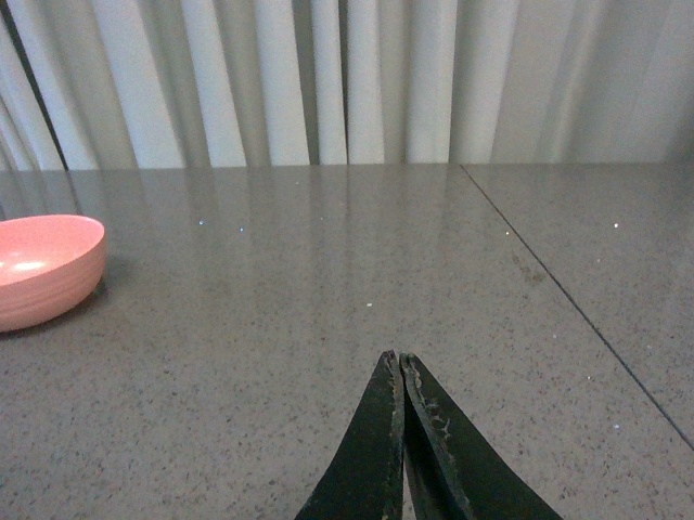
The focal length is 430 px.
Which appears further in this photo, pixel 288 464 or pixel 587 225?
pixel 587 225

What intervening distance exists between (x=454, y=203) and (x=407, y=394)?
509 millimetres

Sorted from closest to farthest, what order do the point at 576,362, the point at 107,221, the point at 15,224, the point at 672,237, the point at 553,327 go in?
the point at 576,362 → the point at 553,327 → the point at 15,224 → the point at 672,237 → the point at 107,221

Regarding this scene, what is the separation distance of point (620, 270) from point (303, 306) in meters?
0.30

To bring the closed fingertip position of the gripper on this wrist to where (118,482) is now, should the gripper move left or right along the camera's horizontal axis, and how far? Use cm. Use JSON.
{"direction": "left", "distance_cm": 12.5}

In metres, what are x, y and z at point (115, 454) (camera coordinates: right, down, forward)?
(-0.126, 0.103, 0.233)

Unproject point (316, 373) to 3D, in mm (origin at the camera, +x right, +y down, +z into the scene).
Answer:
(-21, 71, 285)

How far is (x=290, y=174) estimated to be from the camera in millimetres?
681

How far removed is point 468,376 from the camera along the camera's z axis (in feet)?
0.92

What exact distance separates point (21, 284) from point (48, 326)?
0.216 ft

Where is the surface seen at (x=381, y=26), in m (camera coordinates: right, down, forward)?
(0.050, -0.359, 0.645)

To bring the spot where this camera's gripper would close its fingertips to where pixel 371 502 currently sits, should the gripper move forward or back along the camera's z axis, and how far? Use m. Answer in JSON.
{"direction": "back", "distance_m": 0.042}

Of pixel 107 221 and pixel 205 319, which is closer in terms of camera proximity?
pixel 205 319

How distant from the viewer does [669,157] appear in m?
0.74

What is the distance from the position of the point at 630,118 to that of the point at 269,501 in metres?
0.80

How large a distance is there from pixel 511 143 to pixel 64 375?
70.8 cm

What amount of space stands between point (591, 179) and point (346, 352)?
53.8 centimetres

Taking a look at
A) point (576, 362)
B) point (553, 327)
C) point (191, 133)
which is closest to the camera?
point (576, 362)

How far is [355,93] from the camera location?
0.68 meters

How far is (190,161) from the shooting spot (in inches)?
29.61

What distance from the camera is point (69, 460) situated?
0.23 m

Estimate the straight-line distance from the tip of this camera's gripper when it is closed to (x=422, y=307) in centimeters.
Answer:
25.7

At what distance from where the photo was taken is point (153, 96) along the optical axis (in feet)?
2.24

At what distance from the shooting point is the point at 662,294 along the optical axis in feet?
1.19

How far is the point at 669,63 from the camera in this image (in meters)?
0.67

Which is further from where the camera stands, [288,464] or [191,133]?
[191,133]

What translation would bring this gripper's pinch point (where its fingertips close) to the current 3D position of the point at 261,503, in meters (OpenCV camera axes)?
(-0.049, 0.093, 0.107)
